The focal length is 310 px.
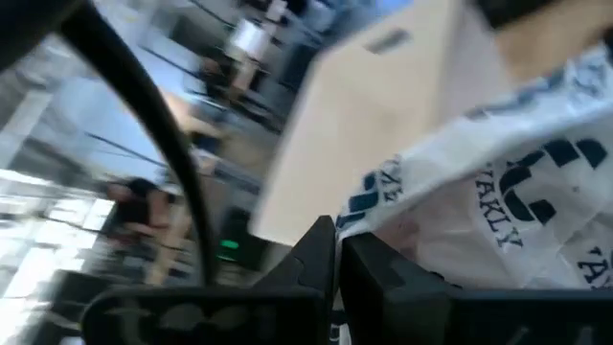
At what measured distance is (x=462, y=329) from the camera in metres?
0.036

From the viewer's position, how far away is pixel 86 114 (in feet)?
12.435

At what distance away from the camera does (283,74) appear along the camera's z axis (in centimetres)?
349.4

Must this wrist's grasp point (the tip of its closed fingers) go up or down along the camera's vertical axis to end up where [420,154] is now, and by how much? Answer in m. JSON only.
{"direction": "up", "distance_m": 0.026}

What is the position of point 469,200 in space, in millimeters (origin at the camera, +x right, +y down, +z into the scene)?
(55, 9, 106)

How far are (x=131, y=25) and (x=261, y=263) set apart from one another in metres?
3.329

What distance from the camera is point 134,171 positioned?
13.157 ft

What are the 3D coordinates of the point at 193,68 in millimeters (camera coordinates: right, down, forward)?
(-1468, -1369, 3940)

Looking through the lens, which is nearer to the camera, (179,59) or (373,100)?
(373,100)

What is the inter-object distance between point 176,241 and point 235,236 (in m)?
0.492

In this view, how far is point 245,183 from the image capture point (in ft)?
10.388

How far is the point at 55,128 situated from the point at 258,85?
246.6cm

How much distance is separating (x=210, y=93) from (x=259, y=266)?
2.260m

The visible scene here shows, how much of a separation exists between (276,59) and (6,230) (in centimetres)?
352.4

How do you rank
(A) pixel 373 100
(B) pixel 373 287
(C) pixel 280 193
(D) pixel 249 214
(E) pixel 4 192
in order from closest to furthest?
(B) pixel 373 287
(C) pixel 280 193
(A) pixel 373 100
(D) pixel 249 214
(E) pixel 4 192

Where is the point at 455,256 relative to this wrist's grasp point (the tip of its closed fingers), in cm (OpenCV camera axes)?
(4.1, 0.9, -0.1)

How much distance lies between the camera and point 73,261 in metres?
3.390

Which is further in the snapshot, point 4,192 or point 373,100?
point 4,192

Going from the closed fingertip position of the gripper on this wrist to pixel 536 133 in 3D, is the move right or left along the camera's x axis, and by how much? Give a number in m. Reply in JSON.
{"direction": "right", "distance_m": 0.061}

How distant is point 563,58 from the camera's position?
44.5cm

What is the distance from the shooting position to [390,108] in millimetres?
641

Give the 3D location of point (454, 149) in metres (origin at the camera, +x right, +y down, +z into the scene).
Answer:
(0.047, -0.008, 0.099)

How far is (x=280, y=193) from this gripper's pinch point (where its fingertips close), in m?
0.376

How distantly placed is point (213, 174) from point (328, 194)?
8.762 feet

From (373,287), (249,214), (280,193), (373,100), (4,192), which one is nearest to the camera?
(373,287)

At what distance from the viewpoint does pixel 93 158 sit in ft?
12.369
